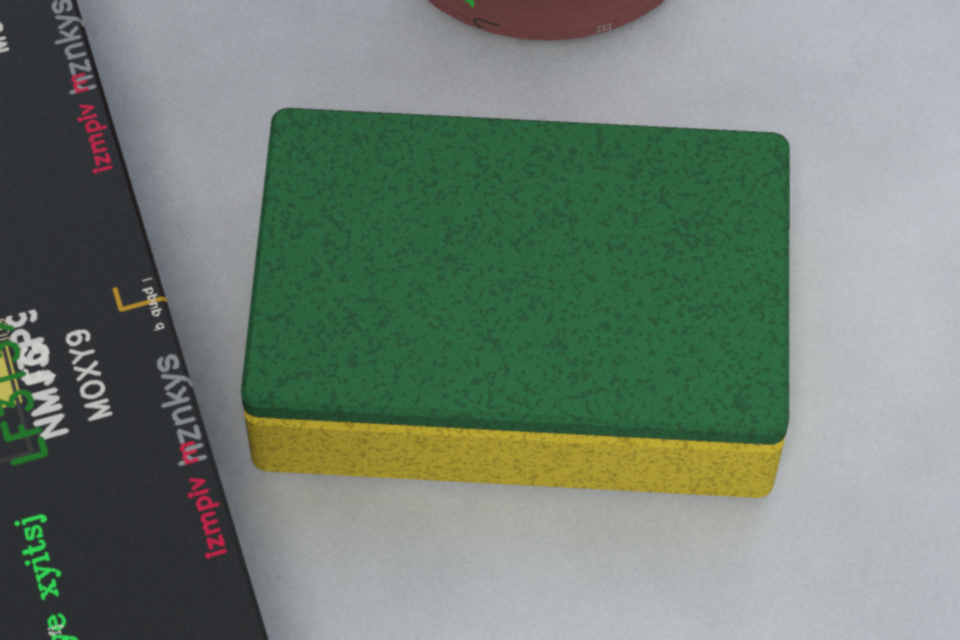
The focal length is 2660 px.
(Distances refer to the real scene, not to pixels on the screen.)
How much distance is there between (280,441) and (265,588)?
26 mm

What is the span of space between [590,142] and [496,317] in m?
0.040

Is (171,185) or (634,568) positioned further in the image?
(171,185)

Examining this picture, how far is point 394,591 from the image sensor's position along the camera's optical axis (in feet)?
1.541

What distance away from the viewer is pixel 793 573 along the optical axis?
472mm

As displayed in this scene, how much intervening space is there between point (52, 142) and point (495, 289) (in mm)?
81

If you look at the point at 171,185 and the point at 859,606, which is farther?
the point at 171,185

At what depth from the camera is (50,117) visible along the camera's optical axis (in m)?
0.447

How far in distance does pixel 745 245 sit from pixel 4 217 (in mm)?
130

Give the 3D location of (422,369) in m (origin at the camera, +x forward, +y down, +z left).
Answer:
(0.458, 0.009, 0.010)

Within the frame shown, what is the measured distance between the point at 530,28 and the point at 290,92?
49 millimetres

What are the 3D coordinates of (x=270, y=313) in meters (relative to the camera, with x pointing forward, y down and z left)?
(0.464, -0.001, 0.037)

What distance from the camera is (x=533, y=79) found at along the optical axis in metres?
0.522

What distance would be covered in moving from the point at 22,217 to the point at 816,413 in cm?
15.0

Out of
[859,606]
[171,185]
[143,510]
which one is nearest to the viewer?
[143,510]

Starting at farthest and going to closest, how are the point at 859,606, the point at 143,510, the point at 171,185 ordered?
the point at 171,185 → the point at 859,606 → the point at 143,510

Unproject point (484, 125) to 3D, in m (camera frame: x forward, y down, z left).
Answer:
(0.482, -0.035, -0.001)

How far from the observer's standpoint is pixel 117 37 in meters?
0.526

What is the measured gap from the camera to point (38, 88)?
44.9 centimetres

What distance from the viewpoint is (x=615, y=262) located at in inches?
18.45

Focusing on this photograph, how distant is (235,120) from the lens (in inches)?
20.34

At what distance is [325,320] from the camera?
46.3cm
